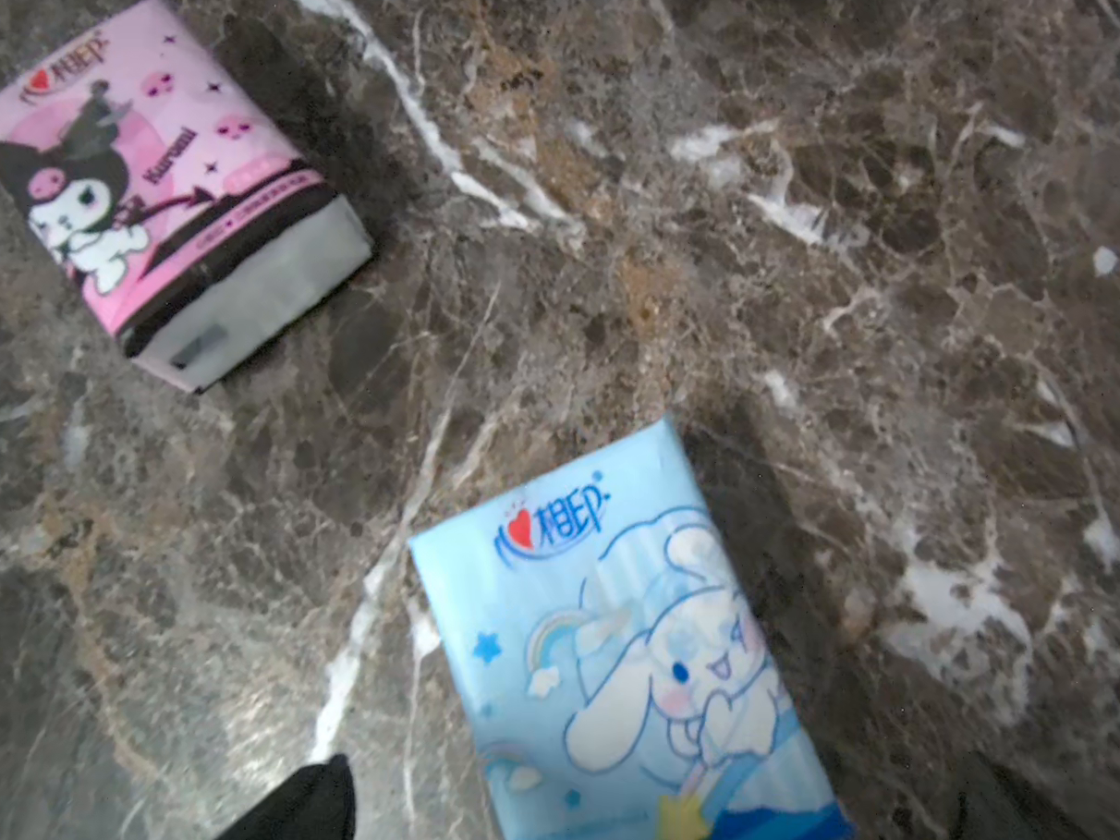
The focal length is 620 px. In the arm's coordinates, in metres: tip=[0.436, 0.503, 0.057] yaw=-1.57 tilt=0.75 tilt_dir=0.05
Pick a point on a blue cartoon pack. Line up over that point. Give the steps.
Blue cartoon pack: at (631, 689)
Where the gripper would land: (650, 779)
Error right in the image: about -0.004 m
Error up in the image: about 0.013 m
Image right, in the arm's axes = (cos(yaw), sin(yaw)) = (cos(-1.57), sin(-1.57)) = (0.001, -1.000)
Image up, in the arm's axes = (-sin(yaw), cos(yaw)) = (1.000, 0.001)
Move = error right * image right + error up * image up = -0.004 * (0.001, -1.000) + 0.013 * (1.000, 0.001) = (0.013, 0.004) m
Goal = tip + move = (0.436, 0.503) + (0.013, 0.004) = (0.449, 0.507) m
Length of the move = sqrt(0.013^2 + 0.004^2) = 0.014 m
Lined up already (within 0.02 m)? 0.014 < 0.02, so yes
